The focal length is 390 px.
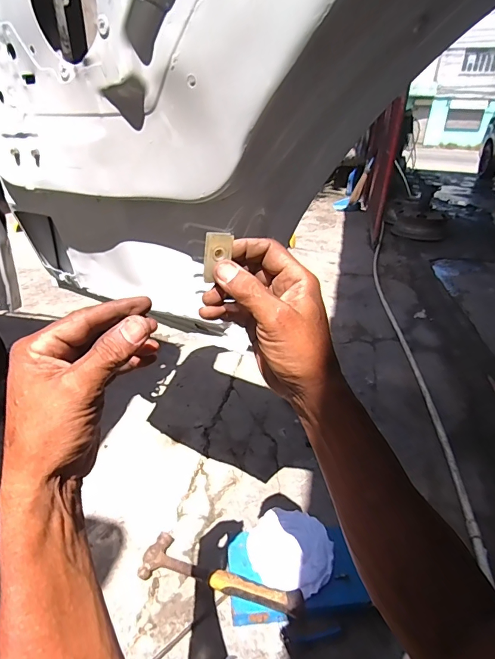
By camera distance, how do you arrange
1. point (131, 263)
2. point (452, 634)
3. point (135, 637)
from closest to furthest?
point (452, 634), point (131, 263), point (135, 637)

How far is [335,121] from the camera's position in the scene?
1.136ft

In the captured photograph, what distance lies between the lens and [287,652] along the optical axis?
65.7cm

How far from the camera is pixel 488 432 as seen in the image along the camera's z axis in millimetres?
1126

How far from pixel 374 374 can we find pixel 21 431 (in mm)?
1314

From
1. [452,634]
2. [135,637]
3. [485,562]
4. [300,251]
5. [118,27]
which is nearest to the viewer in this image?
[452,634]

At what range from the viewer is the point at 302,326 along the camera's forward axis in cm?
29.2

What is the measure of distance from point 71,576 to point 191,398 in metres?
1.018

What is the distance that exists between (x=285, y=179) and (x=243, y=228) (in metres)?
0.072

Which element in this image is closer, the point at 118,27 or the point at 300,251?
the point at 118,27

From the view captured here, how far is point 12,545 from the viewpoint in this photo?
231 millimetres

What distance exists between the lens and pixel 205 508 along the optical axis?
0.893 m

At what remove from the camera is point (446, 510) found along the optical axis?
91.6cm

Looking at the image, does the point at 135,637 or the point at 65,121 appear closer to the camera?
the point at 65,121

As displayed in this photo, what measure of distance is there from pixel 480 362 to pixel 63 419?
1.600m

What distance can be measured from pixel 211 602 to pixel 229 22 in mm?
857

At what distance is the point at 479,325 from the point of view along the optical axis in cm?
172.8

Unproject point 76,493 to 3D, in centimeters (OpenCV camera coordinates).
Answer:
(-11.6, 11.1, 26.3)

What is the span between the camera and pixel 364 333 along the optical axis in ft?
5.525

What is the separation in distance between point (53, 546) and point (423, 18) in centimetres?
44.4

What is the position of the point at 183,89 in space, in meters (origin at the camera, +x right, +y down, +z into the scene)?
(-0.057, -0.214, 0.347)

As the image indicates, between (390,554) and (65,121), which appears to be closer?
(390,554)

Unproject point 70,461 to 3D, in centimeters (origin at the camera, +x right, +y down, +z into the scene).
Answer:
(-11.3, 8.4, 24.9)
